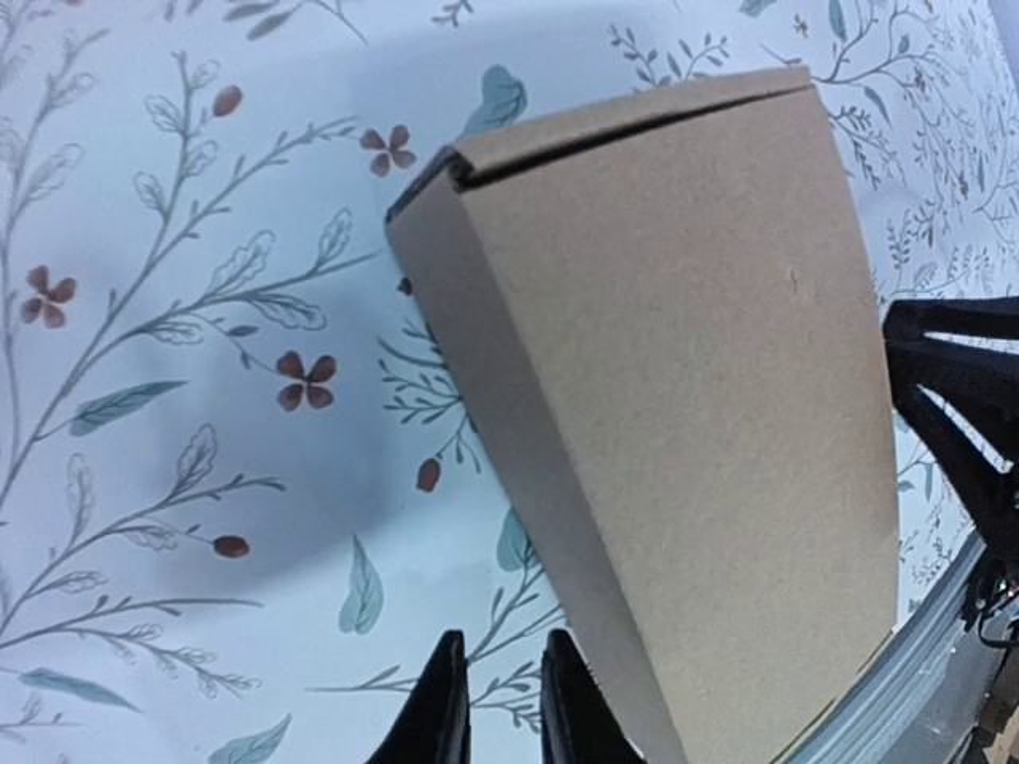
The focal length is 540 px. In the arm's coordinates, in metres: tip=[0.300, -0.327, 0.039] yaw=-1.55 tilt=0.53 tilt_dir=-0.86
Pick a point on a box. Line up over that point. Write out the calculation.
Box: at (701, 400)
Going straight down, the gripper lands at: (440, 570)
Gap right in the image ≈ 0.033 m
Gap up in the image ≈ 0.047 m
Image right, in the arm's axes = (cos(yaw), sin(yaw)) = (cos(-1.55), sin(-1.55)) = (0.021, -1.000)
Image up, in the arm's axes = (-sin(yaw), cos(yaw)) = (1.000, 0.021)
Move = gap right × image right + gap up × image up = 0.033 × (0.021, -1.000) + 0.047 × (1.000, 0.021) = (0.048, -0.032) m
New position = tip + move = (0.300, -0.327) + (0.048, -0.032) = (0.348, -0.359) m
Distance to move = √(0.048² + (-0.032)²) = 0.058 m
Lined up before moving (within 0.02 m)? 0.058 ≥ 0.02, so no
